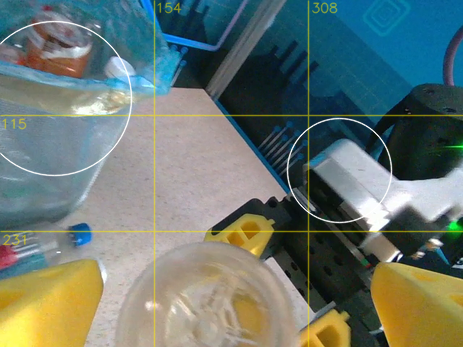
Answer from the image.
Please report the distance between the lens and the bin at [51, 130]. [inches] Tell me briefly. That's 9.7 inches.
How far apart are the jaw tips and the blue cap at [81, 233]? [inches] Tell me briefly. Around 14.4 inches, I'd say.
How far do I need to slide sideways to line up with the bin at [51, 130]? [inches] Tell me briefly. My estimate is 6.4 inches to the left.
